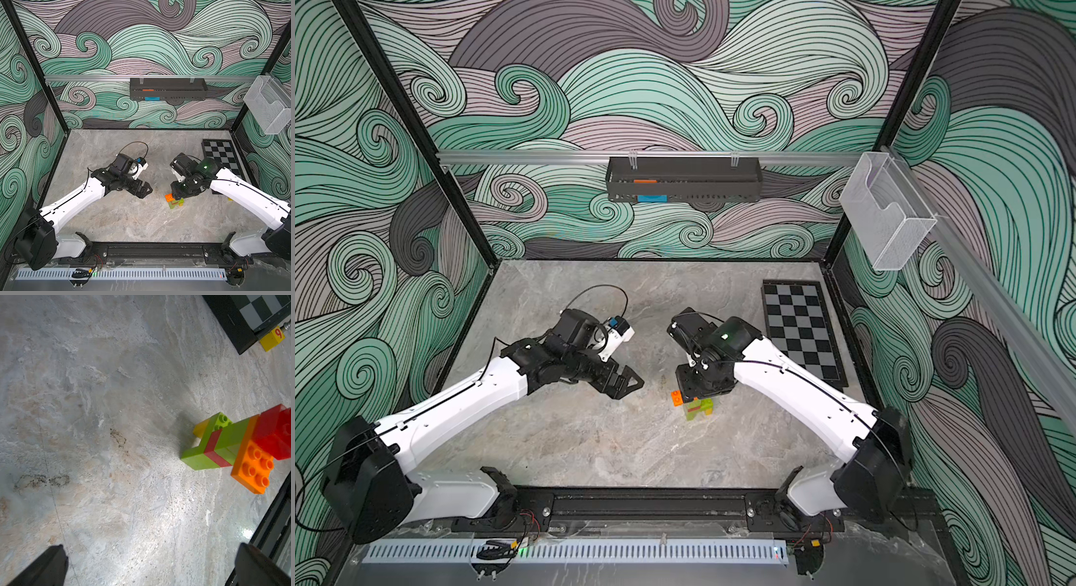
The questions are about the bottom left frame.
Query: Along the approach axis only, how far from the fingertips to the giraffe near (245, 447), in centimeters? Number only.
Result: 10.2
Query: How far past the fingertips, in the pointing direction, is the small yellow numbered cube near (273, 339), in centimeters? Number only.
Result: 36.0
Query: The small yellow numbered cube near (273, 339): how far above or below the gripper axis, as the wrist camera sees it, in centimeters?
Result: up 10.5
Query: how far should the hand go to the side and up or down to be in front of the giraffe near (245, 447)
Report lengths in centimeters.
Result: right 9.5 and up 0.7
Query: To center the gripper on the small yellow numbered cube near (273, 339), go left or right?
Result: right
